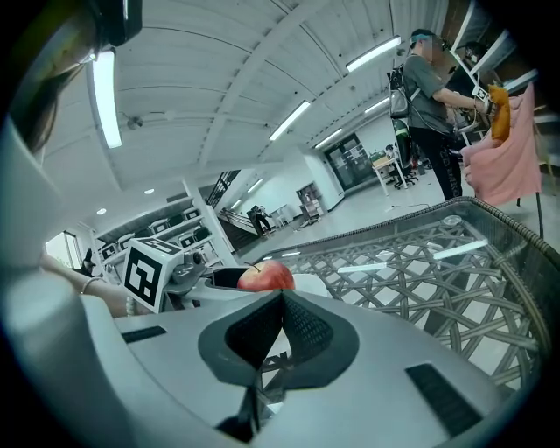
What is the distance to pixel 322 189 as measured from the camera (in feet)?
15.520

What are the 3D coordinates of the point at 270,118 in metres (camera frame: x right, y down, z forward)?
(-0.281, -2.589, 2.723)

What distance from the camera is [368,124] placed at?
4.248 metres

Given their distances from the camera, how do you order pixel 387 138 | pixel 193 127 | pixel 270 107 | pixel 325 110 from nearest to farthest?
1. pixel 193 127
2. pixel 270 107
3. pixel 325 110
4. pixel 387 138

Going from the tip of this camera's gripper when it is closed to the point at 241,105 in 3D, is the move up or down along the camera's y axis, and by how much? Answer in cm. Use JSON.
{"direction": "up", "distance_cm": 234.1}

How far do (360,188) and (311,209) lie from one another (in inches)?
101.87

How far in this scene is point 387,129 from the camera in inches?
155.04

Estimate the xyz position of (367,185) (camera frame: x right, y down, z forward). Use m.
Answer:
(3.750, -1.712, 5.070)

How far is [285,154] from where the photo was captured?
4.733m

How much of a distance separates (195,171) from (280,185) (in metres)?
3.027

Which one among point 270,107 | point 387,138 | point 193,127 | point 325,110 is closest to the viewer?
point 193,127

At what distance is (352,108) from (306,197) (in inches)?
148.59

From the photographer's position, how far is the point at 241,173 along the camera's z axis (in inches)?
184.86

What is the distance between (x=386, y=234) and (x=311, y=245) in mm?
208

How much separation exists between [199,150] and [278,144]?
8.644 ft

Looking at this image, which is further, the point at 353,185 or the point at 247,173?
the point at 353,185

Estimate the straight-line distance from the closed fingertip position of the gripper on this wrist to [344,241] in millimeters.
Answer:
245

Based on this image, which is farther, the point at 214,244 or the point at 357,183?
the point at 357,183

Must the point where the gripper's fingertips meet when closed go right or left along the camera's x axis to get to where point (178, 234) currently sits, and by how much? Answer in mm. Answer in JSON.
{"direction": "left", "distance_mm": 2126}

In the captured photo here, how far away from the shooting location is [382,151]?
2493 millimetres

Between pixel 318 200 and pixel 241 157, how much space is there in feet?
9.964

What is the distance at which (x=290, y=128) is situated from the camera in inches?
138.50

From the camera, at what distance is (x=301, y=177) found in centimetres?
471.4

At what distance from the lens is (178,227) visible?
6.602 ft

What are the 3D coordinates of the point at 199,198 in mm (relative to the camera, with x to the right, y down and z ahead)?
(-1900, -599, 2731)

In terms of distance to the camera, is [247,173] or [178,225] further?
[247,173]

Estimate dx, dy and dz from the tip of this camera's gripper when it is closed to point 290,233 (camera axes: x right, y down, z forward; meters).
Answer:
(0.306, 0.262, 4.415)
